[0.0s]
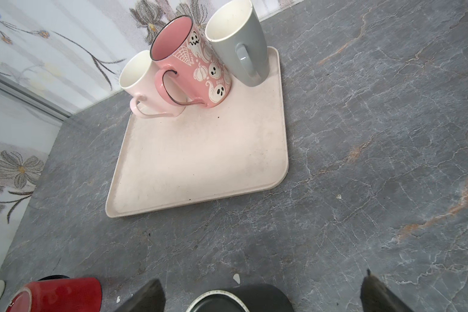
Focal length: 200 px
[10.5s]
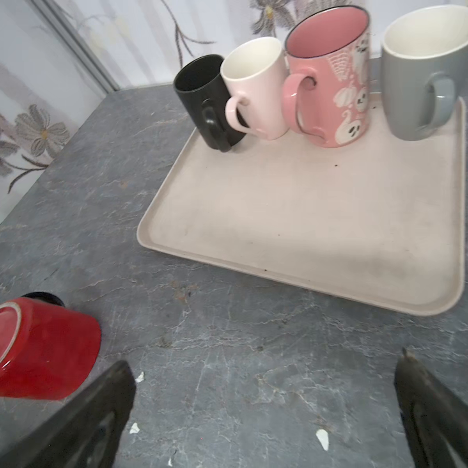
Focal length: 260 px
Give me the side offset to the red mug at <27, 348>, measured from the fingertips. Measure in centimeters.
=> Left 21.8 cm.
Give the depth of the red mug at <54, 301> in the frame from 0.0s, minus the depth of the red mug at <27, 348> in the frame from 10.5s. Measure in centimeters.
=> 4.9 cm.
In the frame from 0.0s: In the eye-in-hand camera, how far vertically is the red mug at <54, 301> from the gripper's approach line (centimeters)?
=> Down 19.9 cm.
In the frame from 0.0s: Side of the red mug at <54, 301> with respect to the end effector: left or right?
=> Left.
